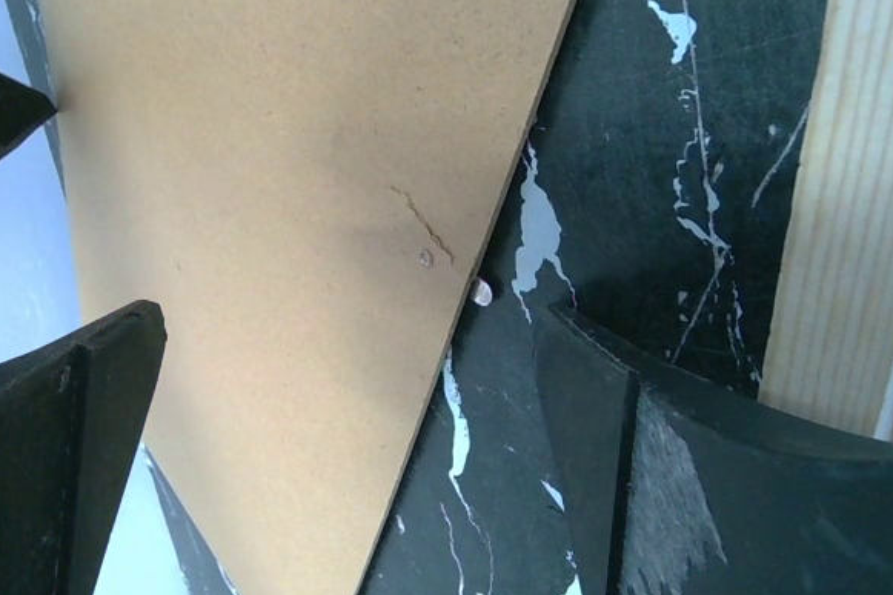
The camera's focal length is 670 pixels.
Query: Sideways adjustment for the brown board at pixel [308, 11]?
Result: 0.011 meters to the left
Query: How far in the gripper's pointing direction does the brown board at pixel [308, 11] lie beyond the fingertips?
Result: Around 0.085 meters
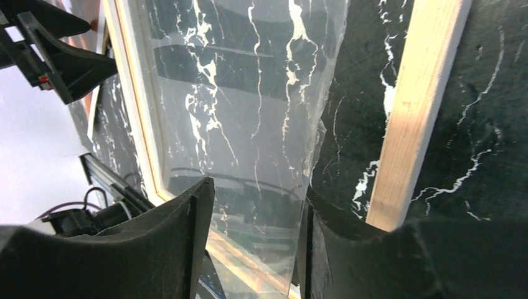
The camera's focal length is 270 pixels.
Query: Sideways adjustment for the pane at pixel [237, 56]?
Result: 0.011 meters to the left
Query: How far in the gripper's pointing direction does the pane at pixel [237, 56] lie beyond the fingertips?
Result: Around 0.108 meters
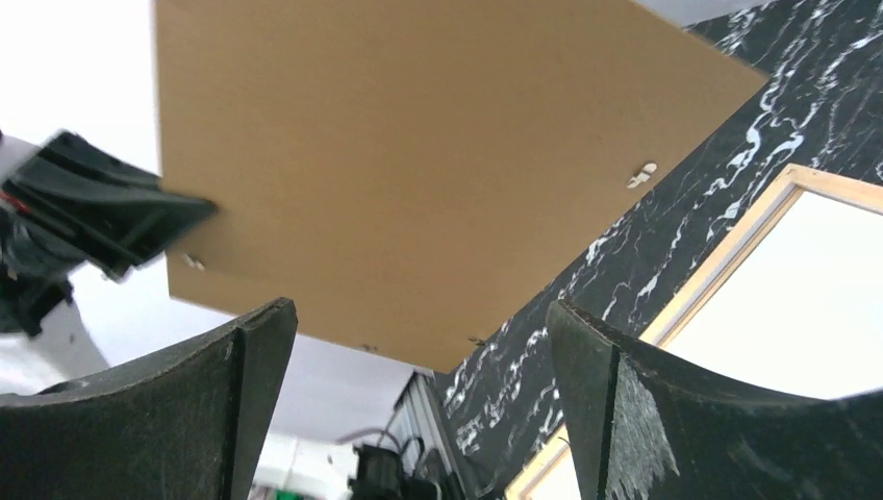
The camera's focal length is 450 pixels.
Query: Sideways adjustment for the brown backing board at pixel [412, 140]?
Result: 0.008 meters to the left
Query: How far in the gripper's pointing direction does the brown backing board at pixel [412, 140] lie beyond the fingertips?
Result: Around 0.147 meters
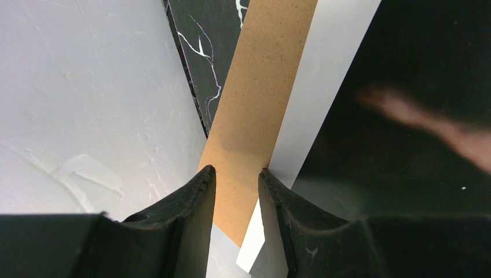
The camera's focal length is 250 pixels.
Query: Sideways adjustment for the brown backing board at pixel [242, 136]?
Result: 0.003 meters to the right
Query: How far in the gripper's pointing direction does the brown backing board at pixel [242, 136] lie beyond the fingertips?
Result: Around 0.013 meters
